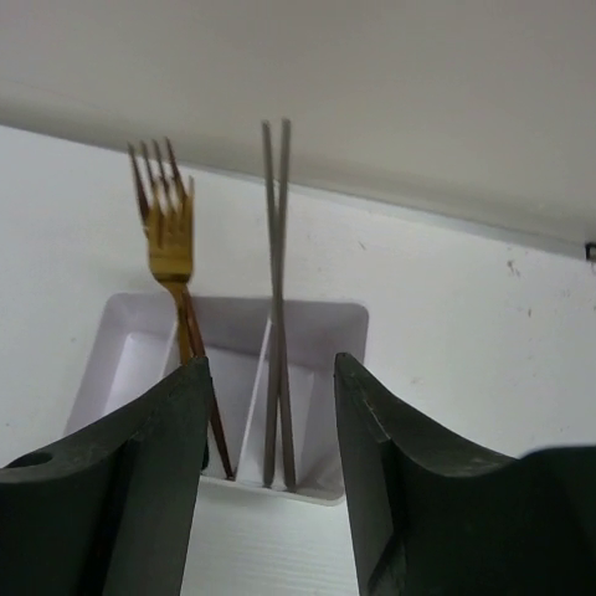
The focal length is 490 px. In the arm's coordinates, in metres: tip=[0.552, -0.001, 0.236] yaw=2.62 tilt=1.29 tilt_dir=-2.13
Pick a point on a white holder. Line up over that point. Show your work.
White holder: at (135, 350)
Where the gripper would land: (242, 449)
Offset right in the picture: about -0.078 m
Offset up in the picture: about 0.067 m
Picture right, in the arm's axes = (cos(yaw), sin(yaw)) = (cos(2.62), sin(2.62)) = (-0.867, 0.498)
Picture up, in the arm's axes = (-sin(yaw), cos(yaw)) = (-0.498, -0.867)
Move = offset right * picture right + offset up * picture up = -0.078 * (-0.867, 0.498) + 0.067 * (-0.498, -0.867) = (0.034, -0.097) m
Target = tip + move = (0.552, -0.001) + (0.034, -0.097) = (0.586, -0.098) m
Distance to move = sqrt(0.034^2 + (-0.097)^2) = 0.103 m
Lined up before the move (within 0.02 m)? 0.103 >= 0.02, so no
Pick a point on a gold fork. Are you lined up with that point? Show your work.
Gold fork: at (167, 217)
Where the gripper would land: (242, 449)
Offset right in the picture: about -0.046 m
Offset up in the picture: about 0.095 m
Picture right, in the arm's axes = (cos(yaw), sin(yaw)) = (cos(2.62), sin(2.62)) = (-0.867, 0.498)
Picture up, in the arm's axes = (-sin(yaw), cos(yaw)) = (-0.498, -0.867)
Move = offset right * picture right + offset up * picture up = -0.046 * (-0.867, 0.498) + 0.095 * (-0.498, -0.867) = (-0.007, -0.105) m
Target = tip + move = (0.552, -0.001) + (-0.007, -0.105) = (0.545, -0.106) m
Distance to move = sqrt((-0.007)^2 + (-0.105)^2) = 0.105 m
Lined up (within 0.02 m)? 0.105 >= 0.02, so no
